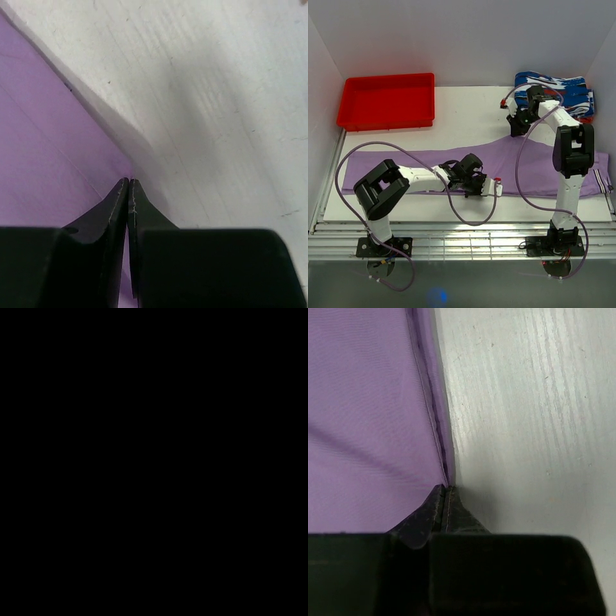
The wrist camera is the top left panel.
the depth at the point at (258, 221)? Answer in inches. 6.9 in
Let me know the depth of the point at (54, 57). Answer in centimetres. 15.2 cm
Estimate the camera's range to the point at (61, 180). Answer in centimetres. 17.5 cm
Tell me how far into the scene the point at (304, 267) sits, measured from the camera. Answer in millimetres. 183 mm
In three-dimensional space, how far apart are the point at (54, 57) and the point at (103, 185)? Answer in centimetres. 8.9 cm
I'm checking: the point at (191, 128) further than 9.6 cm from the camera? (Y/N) Y
